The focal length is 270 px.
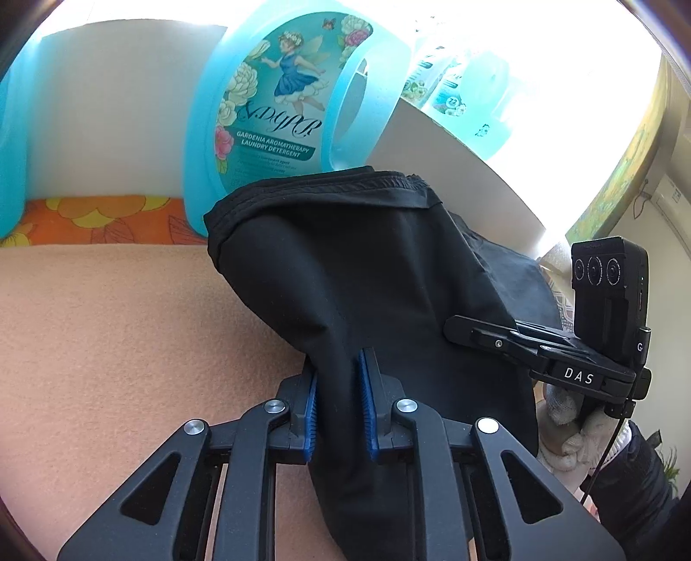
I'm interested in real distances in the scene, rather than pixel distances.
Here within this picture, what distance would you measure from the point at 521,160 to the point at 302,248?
684 mm

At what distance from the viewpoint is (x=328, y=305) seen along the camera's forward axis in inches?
4.57

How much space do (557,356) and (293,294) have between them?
0.487 ft

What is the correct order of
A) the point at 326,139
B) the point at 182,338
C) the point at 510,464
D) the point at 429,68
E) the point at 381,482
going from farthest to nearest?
1. the point at 429,68
2. the point at 326,139
3. the point at 182,338
4. the point at 381,482
5. the point at 510,464

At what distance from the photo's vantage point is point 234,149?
0.176 metres

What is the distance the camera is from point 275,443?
6.6cm

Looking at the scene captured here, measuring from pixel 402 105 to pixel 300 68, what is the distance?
0.171m

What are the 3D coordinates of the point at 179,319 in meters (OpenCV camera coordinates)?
(-0.115, 0.026, 0.162)

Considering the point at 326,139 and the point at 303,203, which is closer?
the point at 303,203

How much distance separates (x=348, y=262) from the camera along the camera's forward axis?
13.8 cm

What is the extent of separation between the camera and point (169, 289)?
0.173 metres

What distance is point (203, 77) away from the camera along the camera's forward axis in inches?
5.13

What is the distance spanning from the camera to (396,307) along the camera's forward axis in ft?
0.497

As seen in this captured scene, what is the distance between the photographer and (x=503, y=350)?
14.0 centimetres

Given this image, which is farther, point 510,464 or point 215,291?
point 215,291

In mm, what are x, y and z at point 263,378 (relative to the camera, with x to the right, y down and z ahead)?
(-52, 64, 165)

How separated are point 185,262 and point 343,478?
198 millimetres

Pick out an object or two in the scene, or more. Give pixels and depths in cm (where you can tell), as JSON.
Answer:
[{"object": "peach blanket", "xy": [107, 323]}, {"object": "big blue detergent jug", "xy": [277, 108], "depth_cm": 15.9}]
